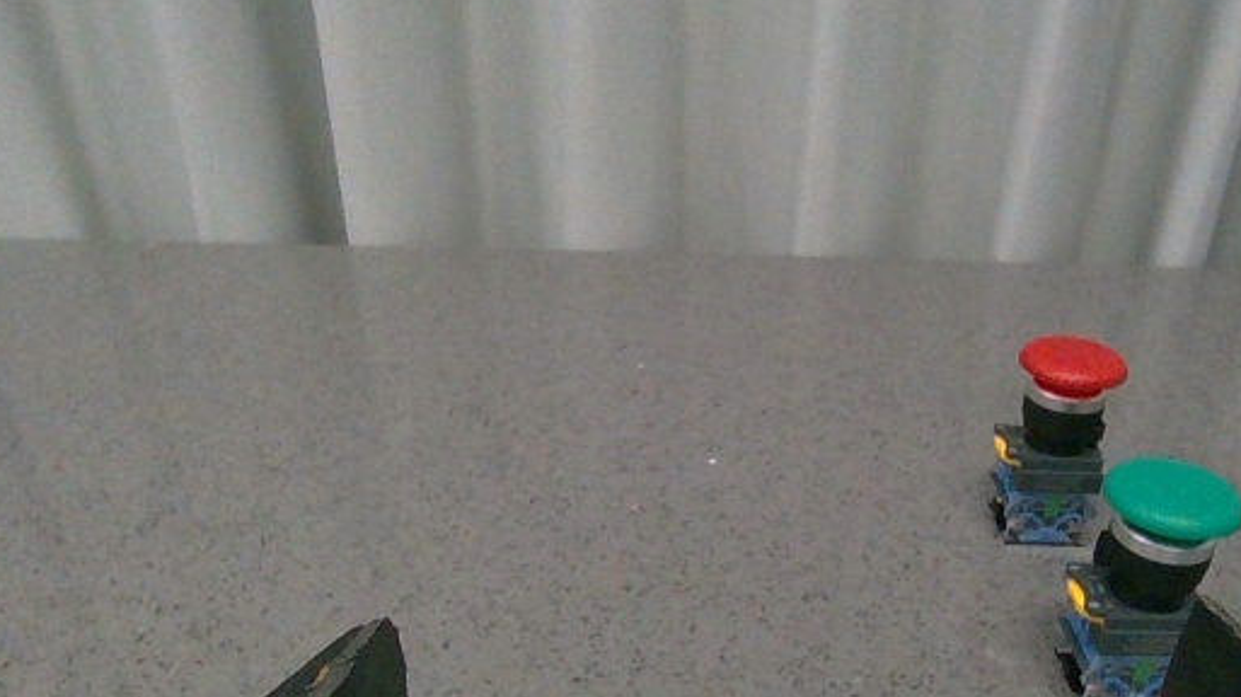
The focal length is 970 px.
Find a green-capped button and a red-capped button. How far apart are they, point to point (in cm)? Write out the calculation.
Green-capped button: at (1172, 499), depth ≈ 27.1 cm
Red-capped button: at (1068, 366), depth ≈ 35.0 cm
Difference in the image plane ≈ 4.4 cm
Depth difference = 35.0 - 27.1 = 7.9 cm
Total distance = √(difference in the image plane² + depth difference²) = √(4.4² + 7.9²) = 9.0 cm
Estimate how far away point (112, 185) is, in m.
0.700
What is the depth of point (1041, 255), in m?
0.682
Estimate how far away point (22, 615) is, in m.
0.336
